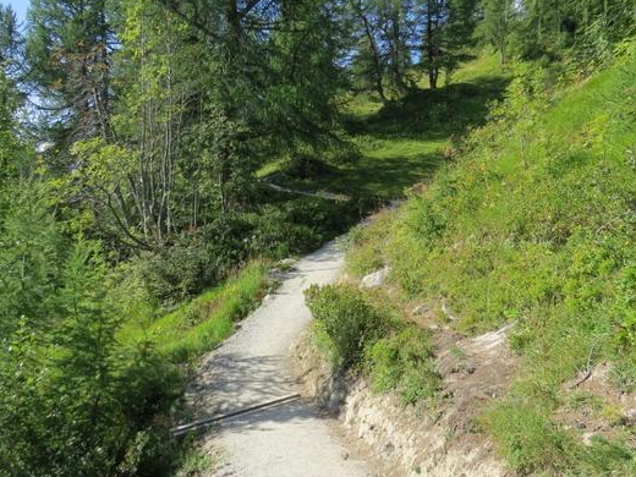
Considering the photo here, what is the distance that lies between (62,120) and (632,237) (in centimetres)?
2514

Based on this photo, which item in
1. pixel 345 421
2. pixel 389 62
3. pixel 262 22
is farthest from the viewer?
pixel 389 62

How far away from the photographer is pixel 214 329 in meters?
11.0

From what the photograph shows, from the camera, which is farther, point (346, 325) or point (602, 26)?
point (602, 26)

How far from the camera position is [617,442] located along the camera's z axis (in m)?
3.47

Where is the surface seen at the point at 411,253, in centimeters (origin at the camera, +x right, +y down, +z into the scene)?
(186, 31, 956)

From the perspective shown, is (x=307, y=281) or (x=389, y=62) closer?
(x=307, y=281)

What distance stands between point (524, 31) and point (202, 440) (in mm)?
19597

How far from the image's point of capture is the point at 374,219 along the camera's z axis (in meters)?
15.5

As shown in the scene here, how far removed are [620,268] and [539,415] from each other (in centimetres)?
195

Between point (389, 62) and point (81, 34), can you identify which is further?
point (389, 62)

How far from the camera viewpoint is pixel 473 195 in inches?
371

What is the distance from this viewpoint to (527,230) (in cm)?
716

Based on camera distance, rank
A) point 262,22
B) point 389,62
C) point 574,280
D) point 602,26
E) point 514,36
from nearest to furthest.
point 574,280, point 602,26, point 262,22, point 514,36, point 389,62

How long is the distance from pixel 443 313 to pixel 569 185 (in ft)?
8.73

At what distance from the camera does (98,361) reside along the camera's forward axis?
7.40 m

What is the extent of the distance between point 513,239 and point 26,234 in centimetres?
872

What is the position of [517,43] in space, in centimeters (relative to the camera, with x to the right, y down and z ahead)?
(978, -952, 2406)

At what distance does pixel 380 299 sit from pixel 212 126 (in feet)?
35.5

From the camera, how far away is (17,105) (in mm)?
9378

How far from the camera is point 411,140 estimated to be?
29540 millimetres

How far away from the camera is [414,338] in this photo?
6619mm

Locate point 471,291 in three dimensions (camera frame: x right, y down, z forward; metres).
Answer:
(2.22, 0.78, 6.95)
